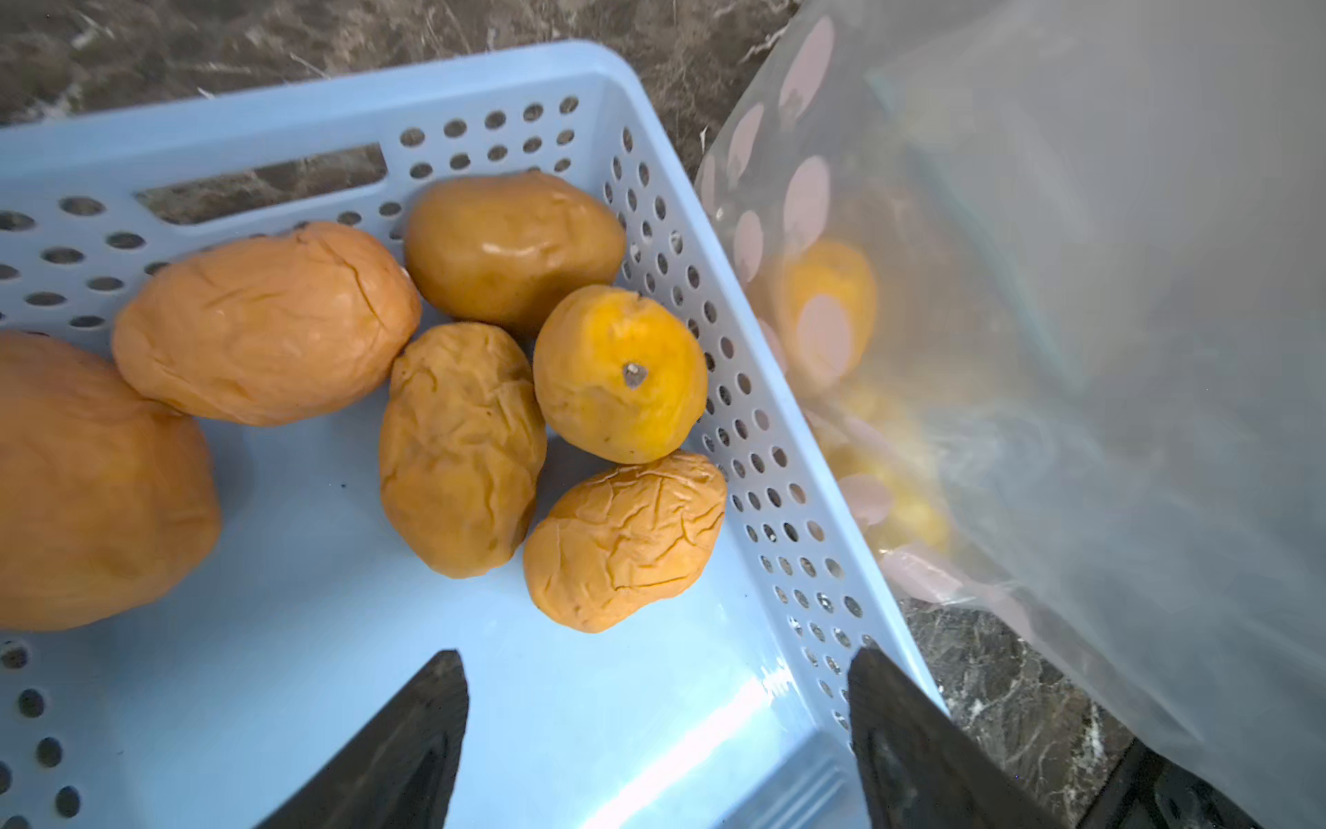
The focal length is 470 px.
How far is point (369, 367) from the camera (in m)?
0.17
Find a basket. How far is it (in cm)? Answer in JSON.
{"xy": [177, 712], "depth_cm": 16.0}
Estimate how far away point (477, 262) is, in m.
0.17
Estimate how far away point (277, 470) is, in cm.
18.4
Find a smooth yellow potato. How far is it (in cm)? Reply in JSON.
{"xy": [508, 240], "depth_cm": 17.3}
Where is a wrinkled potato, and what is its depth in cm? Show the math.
Pixel: (619, 548)
Edges: (527, 587), (725, 493)
Apparent span = √((725 - 527)² + (587 - 493)²) = 219 px
Physical span ≈ 8.5 cm
Distance = focal length · physical span / apparent span = 470 · 8.5 / 219 = 18.2 cm
